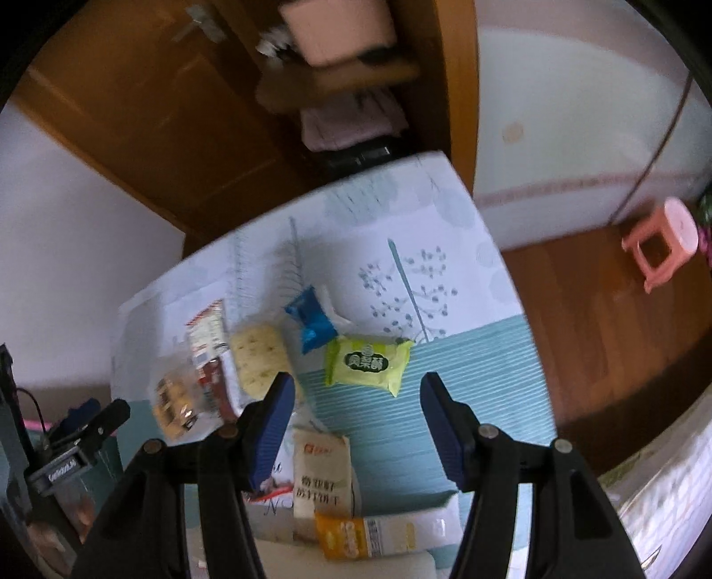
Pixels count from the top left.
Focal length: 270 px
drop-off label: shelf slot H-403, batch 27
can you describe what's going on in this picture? a pair of black gripper fingers is reaching over a table with a white and teal patterned cover, where several small packets and snack-like items are scattered. behind the table there's a brown wooden door on one side and a wooden floor with a small pink stool on the other.
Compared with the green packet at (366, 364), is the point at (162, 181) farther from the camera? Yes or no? yes
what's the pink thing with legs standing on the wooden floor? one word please stool
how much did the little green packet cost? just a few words can't tell from the photo
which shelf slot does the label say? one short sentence the label says shelf slot H-403.
